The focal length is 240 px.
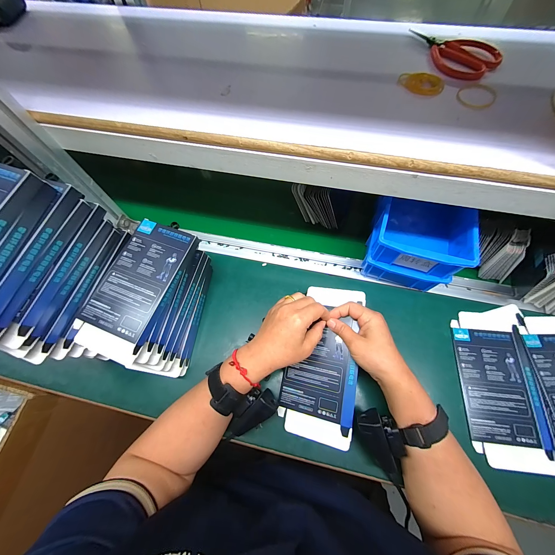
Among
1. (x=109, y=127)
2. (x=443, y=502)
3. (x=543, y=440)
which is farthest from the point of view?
(x=543, y=440)

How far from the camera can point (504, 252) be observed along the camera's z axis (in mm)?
388

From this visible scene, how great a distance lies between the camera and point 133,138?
325mm

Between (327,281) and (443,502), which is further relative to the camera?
(327,281)

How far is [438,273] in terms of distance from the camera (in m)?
0.379

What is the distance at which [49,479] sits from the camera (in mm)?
417

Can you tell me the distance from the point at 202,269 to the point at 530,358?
0.554 m

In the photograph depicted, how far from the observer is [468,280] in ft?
1.495

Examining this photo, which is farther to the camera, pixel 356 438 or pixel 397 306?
pixel 397 306

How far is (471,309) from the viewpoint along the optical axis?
435 mm

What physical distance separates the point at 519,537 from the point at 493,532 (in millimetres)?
1177

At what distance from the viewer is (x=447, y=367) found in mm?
400

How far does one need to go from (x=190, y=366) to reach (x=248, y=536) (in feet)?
0.790

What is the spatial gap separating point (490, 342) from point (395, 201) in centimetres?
28.6

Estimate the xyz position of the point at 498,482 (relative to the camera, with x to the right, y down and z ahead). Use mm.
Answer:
(301, 279, 331)

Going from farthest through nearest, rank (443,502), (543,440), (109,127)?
(543,440) > (109,127) > (443,502)

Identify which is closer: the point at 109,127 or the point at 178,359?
the point at 109,127

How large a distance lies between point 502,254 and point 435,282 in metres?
0.111

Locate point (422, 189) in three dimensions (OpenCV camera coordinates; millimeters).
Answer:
(178, -108, 297)

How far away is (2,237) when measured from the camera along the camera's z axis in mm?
247

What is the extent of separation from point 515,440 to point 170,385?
0.525m

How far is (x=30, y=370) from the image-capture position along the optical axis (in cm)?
40.5

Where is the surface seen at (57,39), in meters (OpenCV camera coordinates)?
(-0.413, -0.446, 0.456)
